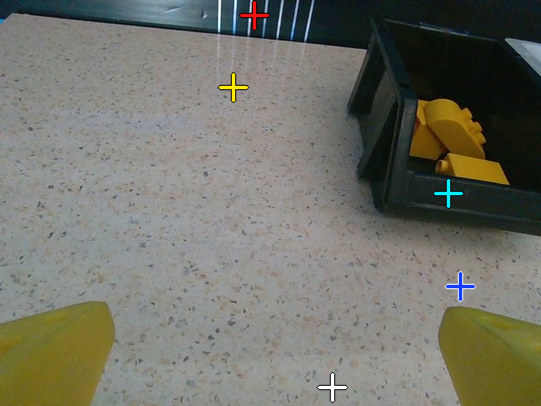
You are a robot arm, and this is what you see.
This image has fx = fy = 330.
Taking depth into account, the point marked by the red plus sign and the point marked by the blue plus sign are 14 in apart.
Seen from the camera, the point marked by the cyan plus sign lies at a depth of 8 in.
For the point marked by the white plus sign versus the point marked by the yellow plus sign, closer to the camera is the point marked by the white plus sign.
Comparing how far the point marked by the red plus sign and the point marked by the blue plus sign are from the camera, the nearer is the point marked by the blue plus sign.
